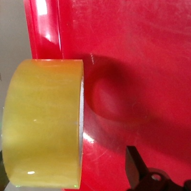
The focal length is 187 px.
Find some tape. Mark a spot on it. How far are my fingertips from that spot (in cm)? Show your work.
Where the fingertips would meet: pixel (72, 150), depth ≈ 16.4 cm
Tape: pixel (45, 119), depth ≈ 11.5 cm
Forward = object depth − fingertip depth = 11.5 − 16.4 = -4.9 cm
Right of the fingertips ≈ -1.3 cm
Down from the fingertips ≈ -3.6 cm
Total distance = √(forward² + right² + down²) = √((-4.9)² + (-1.3)² + (-3.6)²) = 6.2 cm
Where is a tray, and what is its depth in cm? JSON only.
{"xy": [146, 37], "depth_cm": 14.2}
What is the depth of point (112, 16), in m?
0.158
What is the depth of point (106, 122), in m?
0.210
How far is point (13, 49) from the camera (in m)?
0.334
